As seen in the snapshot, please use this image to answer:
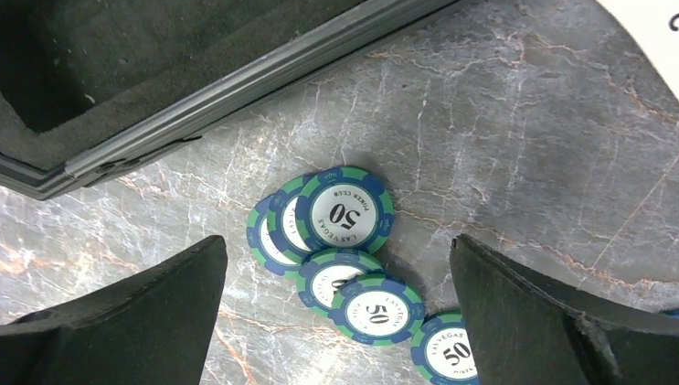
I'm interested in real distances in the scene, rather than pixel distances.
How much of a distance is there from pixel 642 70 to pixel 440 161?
72 mm

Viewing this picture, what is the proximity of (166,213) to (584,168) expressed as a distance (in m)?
0.178

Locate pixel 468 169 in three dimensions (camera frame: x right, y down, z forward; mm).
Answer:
(50, -9, 151)

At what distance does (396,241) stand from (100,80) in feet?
0.405

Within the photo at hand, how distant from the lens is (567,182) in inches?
5.68

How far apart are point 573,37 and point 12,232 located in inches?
11.04

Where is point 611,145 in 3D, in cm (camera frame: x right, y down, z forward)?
(9.6, -1.6, 13.8)

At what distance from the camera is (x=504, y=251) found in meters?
0.157

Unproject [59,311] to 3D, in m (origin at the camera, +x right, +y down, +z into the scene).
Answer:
(-0.056, 0.024, 0.078)

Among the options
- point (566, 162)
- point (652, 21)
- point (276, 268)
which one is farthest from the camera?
point (276, 268)

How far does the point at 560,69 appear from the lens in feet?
0.443

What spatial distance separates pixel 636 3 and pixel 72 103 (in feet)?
0.598

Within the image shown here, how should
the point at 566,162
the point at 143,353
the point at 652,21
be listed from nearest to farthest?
the point at 143,353 → the point at 652,21 → the point at 566,162

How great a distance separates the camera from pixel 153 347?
9.1 cm

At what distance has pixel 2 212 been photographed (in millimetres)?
212

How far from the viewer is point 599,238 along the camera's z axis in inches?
5.79

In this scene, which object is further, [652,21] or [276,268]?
[276,268]

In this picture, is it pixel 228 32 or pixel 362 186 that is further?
pixel 362 186

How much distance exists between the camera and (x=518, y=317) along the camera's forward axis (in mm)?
92

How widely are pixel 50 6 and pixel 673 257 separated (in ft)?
0.753

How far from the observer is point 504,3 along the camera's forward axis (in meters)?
0.134

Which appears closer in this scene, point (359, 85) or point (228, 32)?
point (228, 32)

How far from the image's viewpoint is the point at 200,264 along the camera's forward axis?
0.121 m
